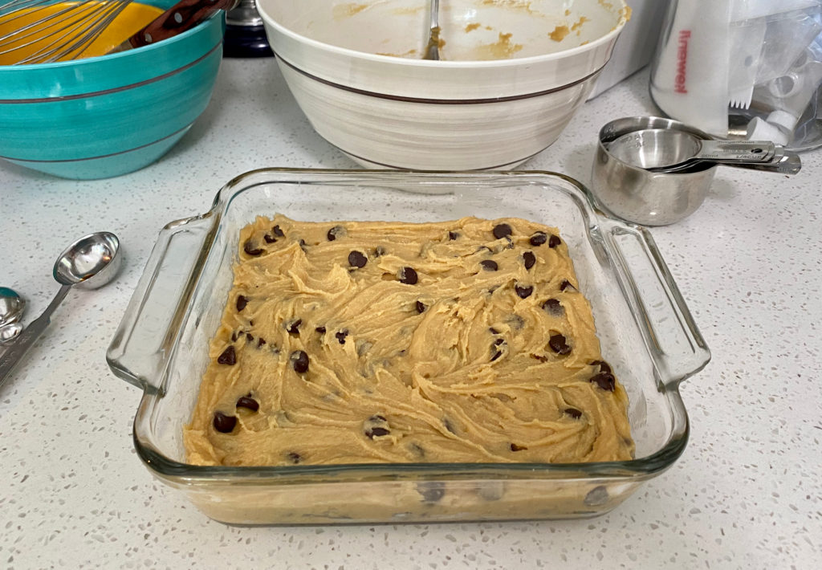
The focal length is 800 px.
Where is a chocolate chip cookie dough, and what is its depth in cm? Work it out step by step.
Position in the image: (407, 350)
Opposite edges: (209, 350), (597, 350)
Size in pixels = 597 - 209 = 388 px
Physical size ~ 18.4 cm
Depth = focal length * physical size / size in pixels = 800 * 18.4 / 388 = 37.9 cm
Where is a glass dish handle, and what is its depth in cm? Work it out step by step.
Position in the image: (159, 303)
Opposite edges: (129, 382), (193, 218)
Size in pixels = sqrt((193 - 129)**2 + (382 - 218)**2) = 176 px
Physical size ~ 8.0 cm
Depth = focal length * physical size / size in pixels = 800 * 8.0 / 176 = 36.4 cm
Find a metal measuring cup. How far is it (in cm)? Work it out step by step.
Position in the image: (644, 182)
Opposite edges: (594, 158), (705, 196)
Size in pixels = sqrt((705 - 594)**2 + (196 - 158)**2) = 117 px
Physical size ~ 6.8 cm
Depth = focal length * physical size / size in pixels = 800 * 6.8 / 117 = 46.5 cm
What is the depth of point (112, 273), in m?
0.43
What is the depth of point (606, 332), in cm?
39.5
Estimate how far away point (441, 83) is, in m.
0.41
